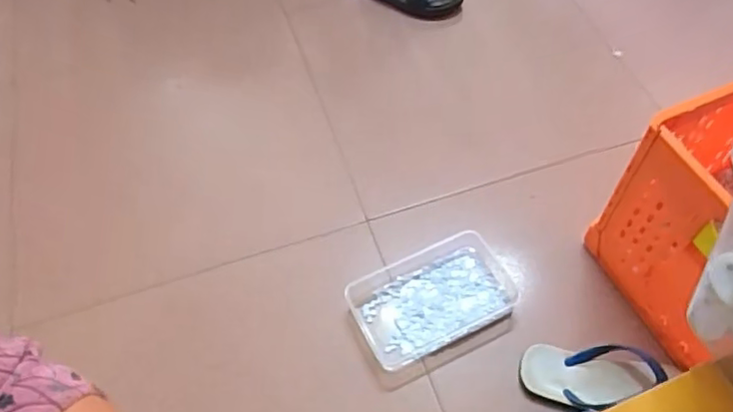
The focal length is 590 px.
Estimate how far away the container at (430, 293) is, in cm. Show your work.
Edges: (362, 335), (502, 264)
Actual size ~ 24.2 cm
Size in pixels = sqrt((502 - 362)**2 + (335 - 264)**2) = 157 px
Distance = focal length * actual size / size in pixels = 590 * 24.2 / 157 = 90.9 cm
